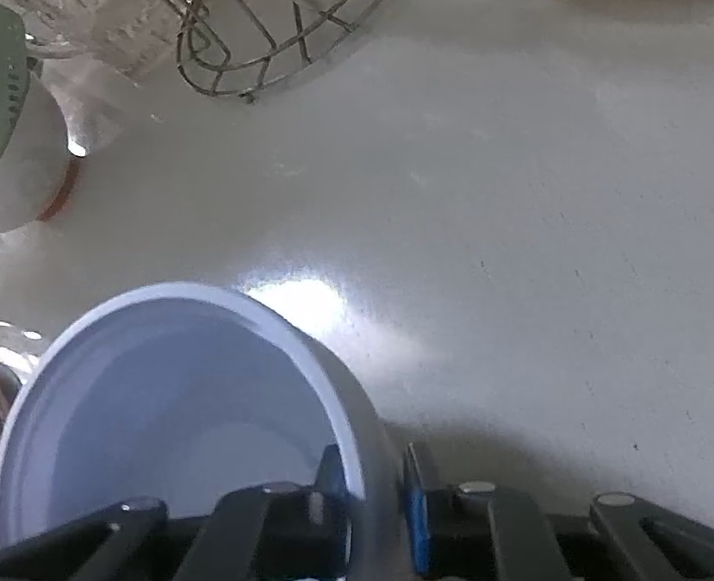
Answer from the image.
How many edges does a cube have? A cube has 12 edges.
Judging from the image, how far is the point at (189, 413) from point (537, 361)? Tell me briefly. Straight line: 10.3 centimeters.
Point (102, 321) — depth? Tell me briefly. Close to 15.6 centimeters.
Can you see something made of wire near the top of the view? Yes, a curved wire item is visible near the top edge.
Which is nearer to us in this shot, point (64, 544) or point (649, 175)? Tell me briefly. Point (64, 544) is closer to the camera.
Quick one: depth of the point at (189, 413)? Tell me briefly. 17.8 centimeters or so.
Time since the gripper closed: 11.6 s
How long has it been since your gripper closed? It has been 11.6 s since the gripper closed.
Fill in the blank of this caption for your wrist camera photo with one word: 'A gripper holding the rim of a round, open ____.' Container
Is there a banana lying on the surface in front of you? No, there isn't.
